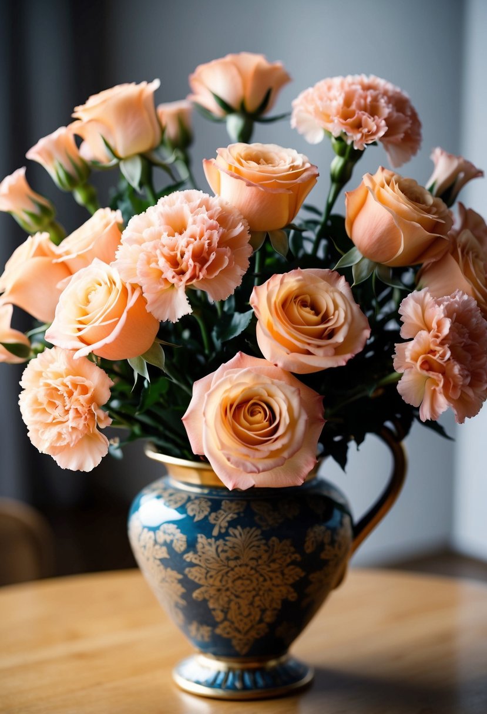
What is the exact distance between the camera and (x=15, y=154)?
2.47m

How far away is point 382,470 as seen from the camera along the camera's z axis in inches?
99.7

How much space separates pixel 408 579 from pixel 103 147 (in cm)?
72

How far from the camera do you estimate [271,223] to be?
615 millimetres

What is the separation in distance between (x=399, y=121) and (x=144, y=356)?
30cm

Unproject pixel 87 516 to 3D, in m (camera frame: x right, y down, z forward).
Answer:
(-0.54, 0.55, 2.78)

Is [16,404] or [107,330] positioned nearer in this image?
[107,330]

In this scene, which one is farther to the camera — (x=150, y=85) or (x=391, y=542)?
(x=391, y=542)

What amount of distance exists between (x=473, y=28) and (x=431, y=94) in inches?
10.5

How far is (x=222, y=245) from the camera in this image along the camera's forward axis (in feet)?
1.92

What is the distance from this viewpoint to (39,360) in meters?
0.62

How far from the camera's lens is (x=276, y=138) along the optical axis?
228 centimetres

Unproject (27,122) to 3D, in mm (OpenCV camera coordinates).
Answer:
(-672, -730, 2508)

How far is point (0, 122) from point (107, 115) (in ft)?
6.17

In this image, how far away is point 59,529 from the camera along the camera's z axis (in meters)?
2.68

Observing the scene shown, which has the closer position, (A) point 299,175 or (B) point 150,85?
(A) point 299,175

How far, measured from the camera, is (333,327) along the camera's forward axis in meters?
0.57

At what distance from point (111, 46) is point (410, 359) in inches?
91.1

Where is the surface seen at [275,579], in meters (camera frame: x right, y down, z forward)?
(0.03, 0.19, 0.71)

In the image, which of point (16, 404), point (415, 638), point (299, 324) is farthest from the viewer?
point (16, 404)

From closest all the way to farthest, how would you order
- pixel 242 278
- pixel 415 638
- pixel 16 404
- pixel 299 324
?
pixel 299 324 → pixel 242 278 → pixel 415 638 → pixel 16 404

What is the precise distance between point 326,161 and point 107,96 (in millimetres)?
1612

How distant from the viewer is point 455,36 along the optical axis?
254 centimetres
